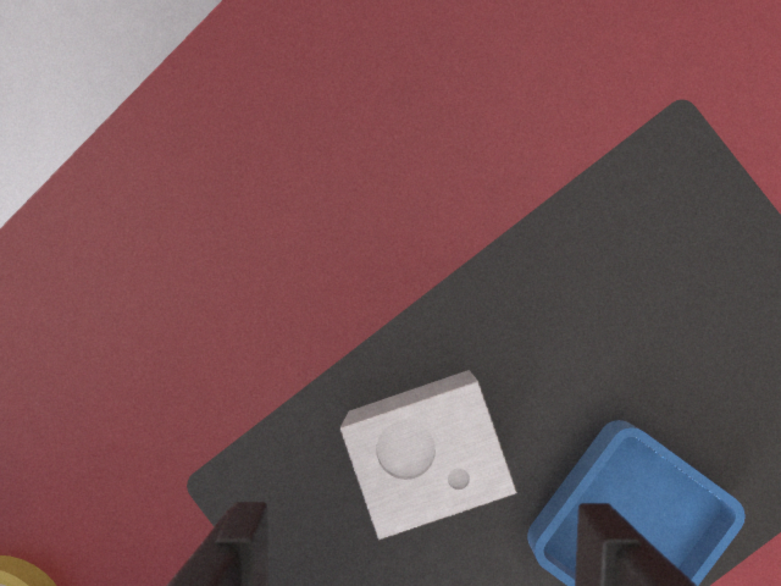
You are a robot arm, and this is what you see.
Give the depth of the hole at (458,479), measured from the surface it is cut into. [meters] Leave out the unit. 0.004
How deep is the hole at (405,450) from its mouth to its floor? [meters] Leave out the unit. 0.005
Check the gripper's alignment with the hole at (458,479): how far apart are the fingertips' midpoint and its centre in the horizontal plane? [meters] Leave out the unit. 0.042
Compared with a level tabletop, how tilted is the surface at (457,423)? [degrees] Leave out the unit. 0
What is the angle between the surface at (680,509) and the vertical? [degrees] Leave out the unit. 90
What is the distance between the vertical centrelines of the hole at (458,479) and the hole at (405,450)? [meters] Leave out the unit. 0.031
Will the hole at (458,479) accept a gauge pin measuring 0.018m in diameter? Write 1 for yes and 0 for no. 0
